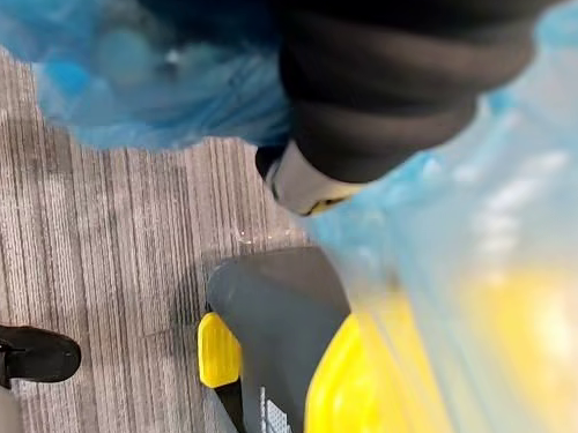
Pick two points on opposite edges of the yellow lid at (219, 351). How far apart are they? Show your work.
True size ≈ 11.3 cm
Endpoints: (219, 318), (219, 386)
Size in the image = 386 - 318 = 68 px
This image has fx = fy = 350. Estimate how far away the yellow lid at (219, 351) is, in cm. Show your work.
Depth = focal length · true size / size in the image = 350 · 11.3 / 68 = 58.2 cm
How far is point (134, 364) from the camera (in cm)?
60.2
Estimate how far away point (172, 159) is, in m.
0.63
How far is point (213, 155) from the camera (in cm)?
66.1
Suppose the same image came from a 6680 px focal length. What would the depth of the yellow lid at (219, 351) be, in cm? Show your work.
Depth = focal length · true size / size in the image = 6680 · 11.3 / 68 = 1110.1 cm
